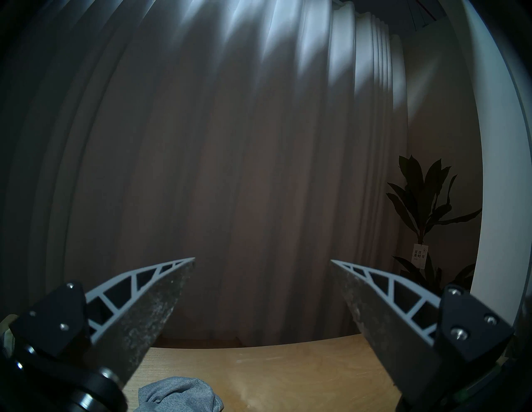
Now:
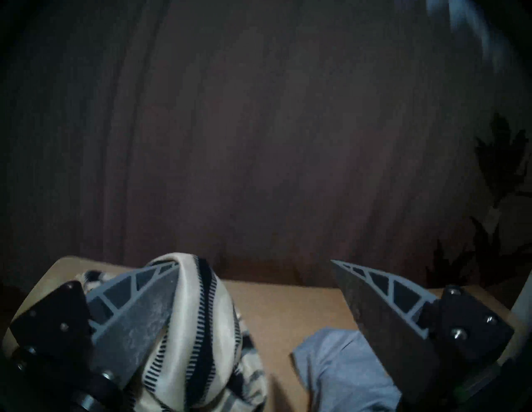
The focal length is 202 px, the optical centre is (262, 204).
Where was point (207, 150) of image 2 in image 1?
[132, 233]
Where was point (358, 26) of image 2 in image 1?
[259, 115]
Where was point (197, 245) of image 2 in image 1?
hidden
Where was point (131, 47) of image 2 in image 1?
[67, 148]
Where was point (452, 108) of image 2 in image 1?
[357, 165]
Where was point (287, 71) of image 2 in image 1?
[201, 161]
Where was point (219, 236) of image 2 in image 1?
hidden
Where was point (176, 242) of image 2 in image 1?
hidden
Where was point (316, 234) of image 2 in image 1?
[248, 300]
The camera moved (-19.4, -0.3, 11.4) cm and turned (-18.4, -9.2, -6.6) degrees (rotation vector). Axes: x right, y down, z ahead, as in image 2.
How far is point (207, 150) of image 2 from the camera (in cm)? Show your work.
In image 1: (132, 233)
Lens distortion: too large to triangulate
Depth ≈ 72.9 cm
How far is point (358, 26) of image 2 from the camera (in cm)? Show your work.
In image 1: (259, 115)
Lens distortion: too large to triangulate
Depth ≈ 69.0 cm
